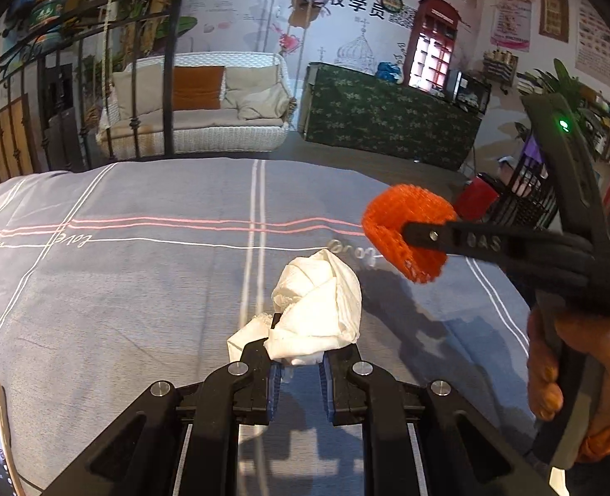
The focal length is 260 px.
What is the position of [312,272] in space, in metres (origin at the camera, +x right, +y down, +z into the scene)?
(0.003, 0.011, 0.115)

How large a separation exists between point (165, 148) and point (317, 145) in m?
1.638

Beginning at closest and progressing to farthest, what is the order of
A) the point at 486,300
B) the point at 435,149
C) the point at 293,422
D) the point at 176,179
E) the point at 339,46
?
the point at 293,422
the point at 486,300
the point at 176,179
the point at 339,46
the point at 435,149

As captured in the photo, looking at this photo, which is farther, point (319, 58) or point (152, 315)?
point (319, 58)

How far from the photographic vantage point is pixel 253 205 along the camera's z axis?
1.126ft

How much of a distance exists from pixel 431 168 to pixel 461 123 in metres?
0.671

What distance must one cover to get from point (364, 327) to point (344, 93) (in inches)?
87.35

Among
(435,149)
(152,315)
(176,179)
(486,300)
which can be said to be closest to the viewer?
(152,315)

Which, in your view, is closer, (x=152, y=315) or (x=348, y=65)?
(x=152, y=315)

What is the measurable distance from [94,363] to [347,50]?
9.264 feet

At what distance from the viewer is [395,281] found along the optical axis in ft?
0.909

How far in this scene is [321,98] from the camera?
1926mm

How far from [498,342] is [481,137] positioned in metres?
3.050

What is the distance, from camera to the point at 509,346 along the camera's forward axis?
0.210 metres

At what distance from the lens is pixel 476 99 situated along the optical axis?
207.5 cm

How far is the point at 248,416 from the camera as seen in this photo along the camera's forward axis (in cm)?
6.1

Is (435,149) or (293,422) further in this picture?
(435,149)

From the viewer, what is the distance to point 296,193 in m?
0.380

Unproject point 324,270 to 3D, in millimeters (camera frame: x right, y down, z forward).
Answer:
(9, 10, 116)

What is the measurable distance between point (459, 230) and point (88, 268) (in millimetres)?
332

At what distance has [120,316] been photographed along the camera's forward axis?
17.9cm

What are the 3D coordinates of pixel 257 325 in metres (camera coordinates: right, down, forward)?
(-0.021, 0.035, 0.109)

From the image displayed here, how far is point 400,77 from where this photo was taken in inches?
81.57
